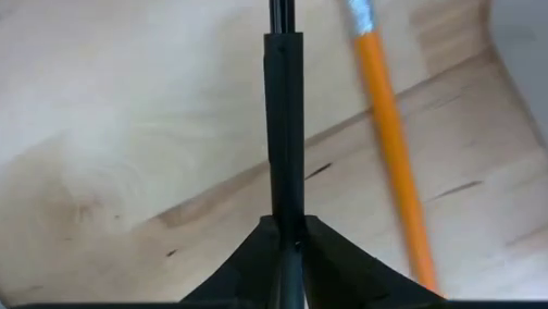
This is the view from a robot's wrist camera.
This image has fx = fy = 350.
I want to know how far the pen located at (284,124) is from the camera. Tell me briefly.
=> Roughly 0.10 m.
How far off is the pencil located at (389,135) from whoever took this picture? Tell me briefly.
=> About 0.13 m.
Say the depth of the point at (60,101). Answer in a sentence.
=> That's 0.12 m.
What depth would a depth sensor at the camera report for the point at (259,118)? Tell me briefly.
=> 0.12 m, roughly.
